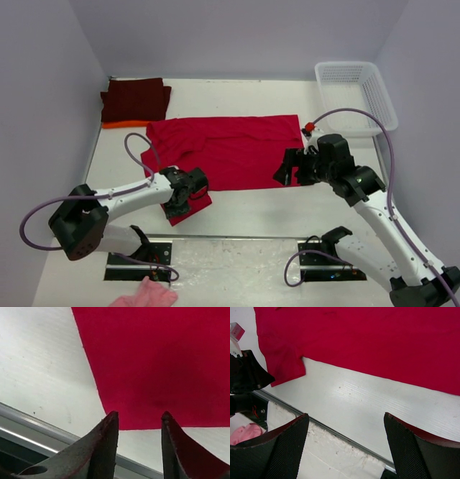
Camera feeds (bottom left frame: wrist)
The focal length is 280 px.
1. how far away is pixel <157, 315> from the camera in this shot
0.131m
2. I'd like the distance from the camera to pixel <59, 436>.
0.204m
3. How far into the scene is pixel <196, 322>, counting from the camera?
0.126m
4. Tell me the distance from the viewpoint to pixel <140, 425>.
0.174m
5. Give me the direct distance from pixel <196, 322> to pixel <221, 417>.
0.058m
6. distance from camera to pixel <221, 417>?
0.151m
7. Work out which of pixel <99, 437> and pixel <116, 352> is closer to the camera.
Pixel <99, 437>
